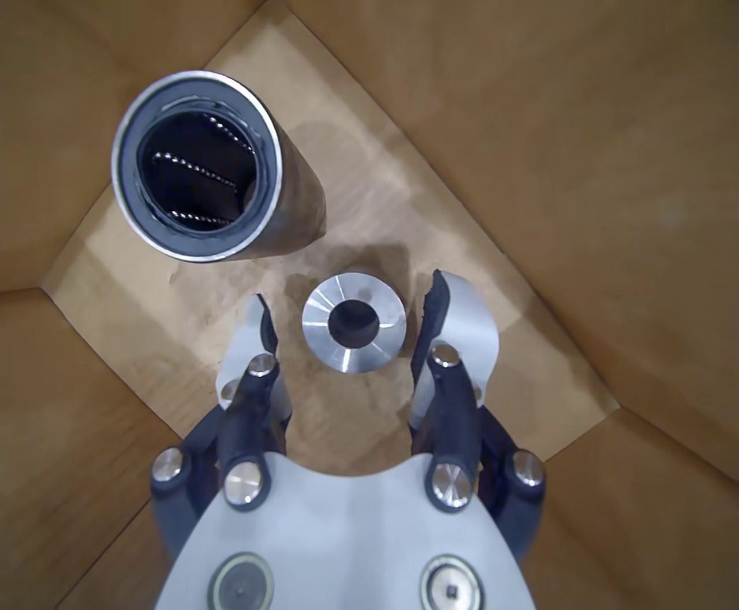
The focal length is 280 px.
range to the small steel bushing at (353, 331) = 11 cm
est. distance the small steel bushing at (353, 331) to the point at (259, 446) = 5 cm
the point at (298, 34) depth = 13 cm
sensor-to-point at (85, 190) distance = 14 cm
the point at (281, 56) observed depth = 13 cm
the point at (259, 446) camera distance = 7 cm
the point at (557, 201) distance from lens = 8 cm
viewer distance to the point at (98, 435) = 14 cm
